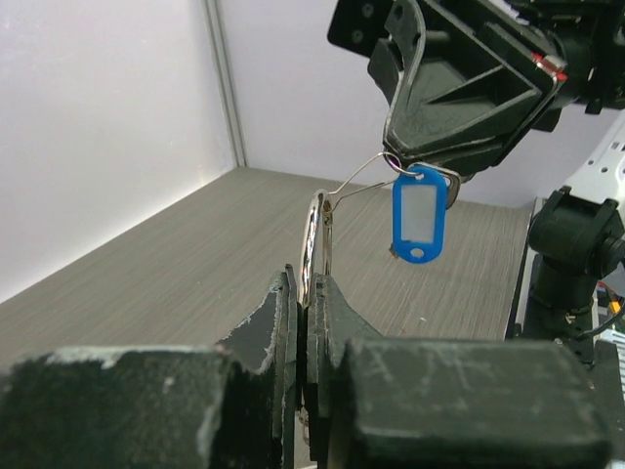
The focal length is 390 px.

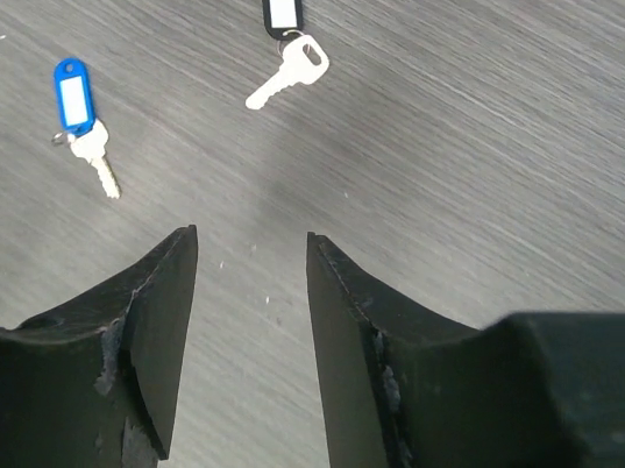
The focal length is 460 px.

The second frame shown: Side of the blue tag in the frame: left.
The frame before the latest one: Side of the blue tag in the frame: right.
